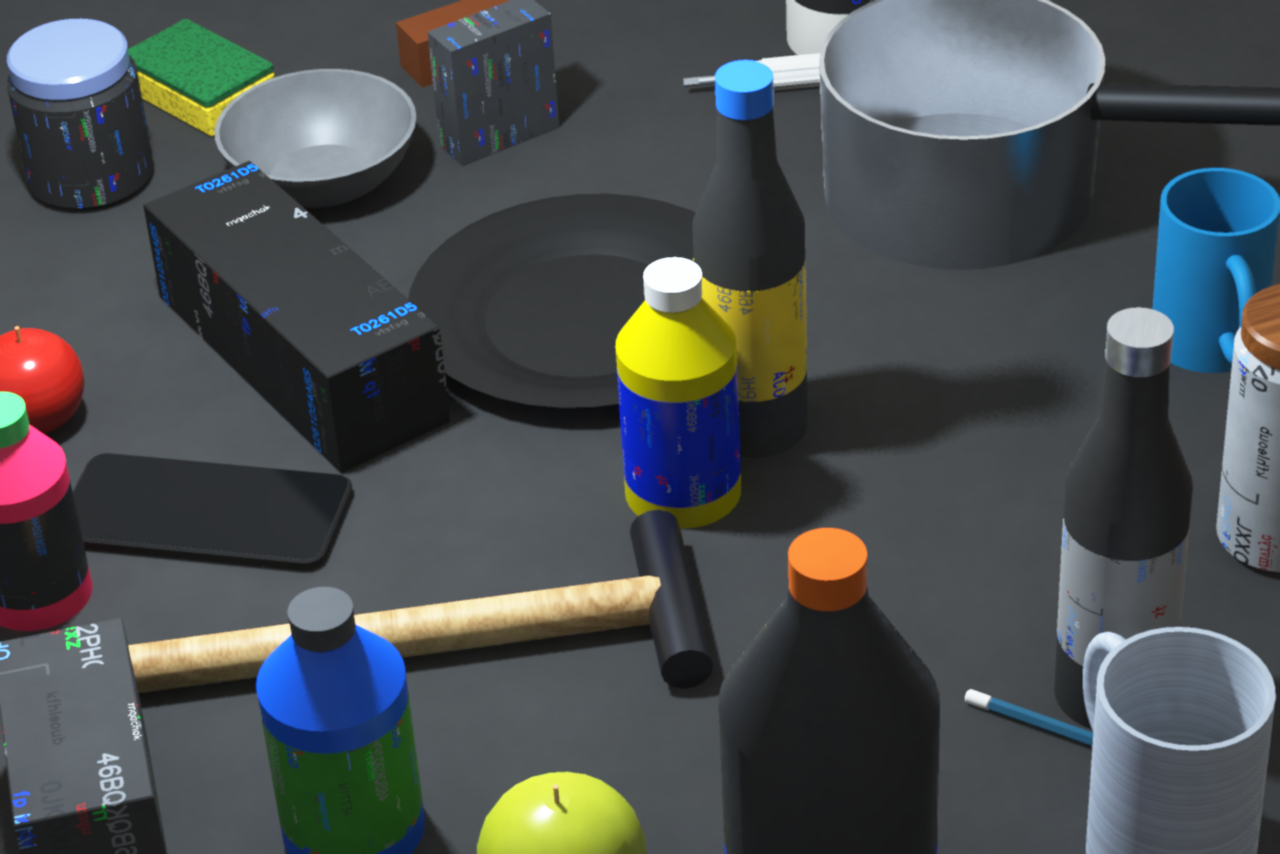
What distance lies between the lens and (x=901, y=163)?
5.850 ft

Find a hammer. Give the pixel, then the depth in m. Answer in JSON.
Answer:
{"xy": [486, 622], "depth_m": 1.570}

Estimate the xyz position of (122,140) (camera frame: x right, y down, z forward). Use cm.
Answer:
(-32.0, -17.7, 188.8)

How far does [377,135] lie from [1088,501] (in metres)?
0.664

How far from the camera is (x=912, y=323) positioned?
1.783 m

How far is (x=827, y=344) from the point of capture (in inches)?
69.74

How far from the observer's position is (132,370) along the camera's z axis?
1783 mm

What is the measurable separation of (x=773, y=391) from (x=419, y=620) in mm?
242

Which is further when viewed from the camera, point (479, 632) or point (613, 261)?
point (613, 261)

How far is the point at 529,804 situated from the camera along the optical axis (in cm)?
140.1

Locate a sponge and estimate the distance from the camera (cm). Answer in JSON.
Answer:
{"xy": [195, 73], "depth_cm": 197.5}

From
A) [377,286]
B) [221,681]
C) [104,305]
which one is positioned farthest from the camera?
[104,305]

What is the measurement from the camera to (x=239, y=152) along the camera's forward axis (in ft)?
6.281

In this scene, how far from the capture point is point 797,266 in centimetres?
162.9

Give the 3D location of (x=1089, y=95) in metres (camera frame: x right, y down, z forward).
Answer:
(0.263, -0.194, 1.788)

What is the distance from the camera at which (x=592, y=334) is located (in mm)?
1782

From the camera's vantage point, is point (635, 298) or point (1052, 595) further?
point (635, 298)

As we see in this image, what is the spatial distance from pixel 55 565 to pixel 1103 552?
0.544m

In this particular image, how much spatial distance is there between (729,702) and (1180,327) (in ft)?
1.988
